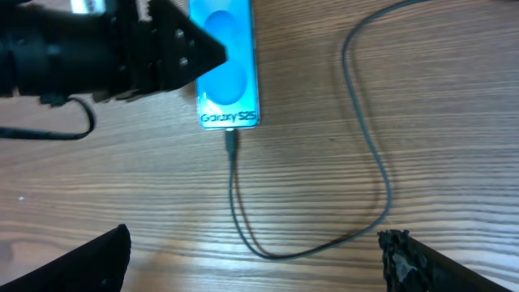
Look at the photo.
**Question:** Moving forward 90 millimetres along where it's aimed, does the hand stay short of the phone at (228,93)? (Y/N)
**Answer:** Y

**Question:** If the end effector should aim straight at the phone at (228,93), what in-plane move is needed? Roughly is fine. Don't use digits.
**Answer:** thirty millimetres to the left, eight millimetres up

